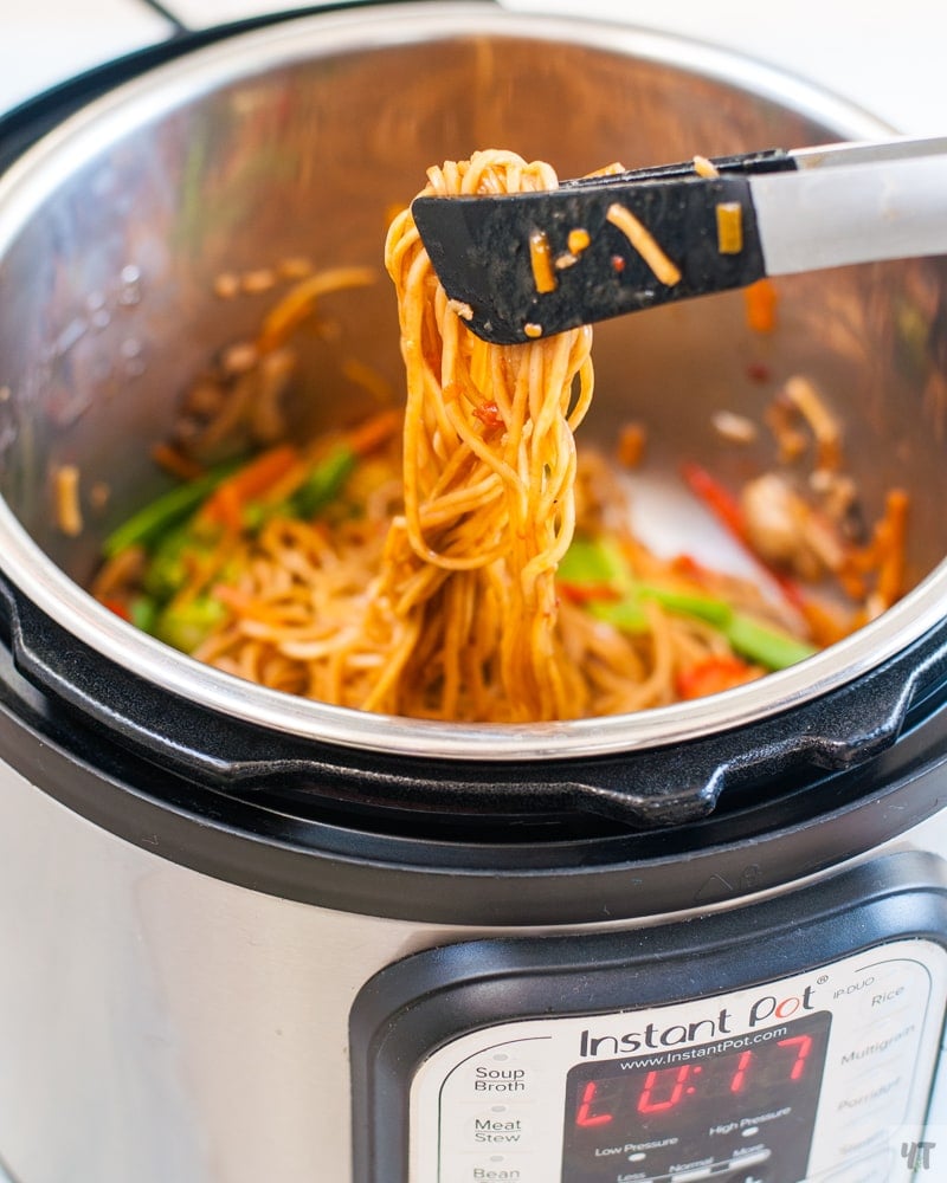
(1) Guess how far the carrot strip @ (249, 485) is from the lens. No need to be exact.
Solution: 607 millimetres
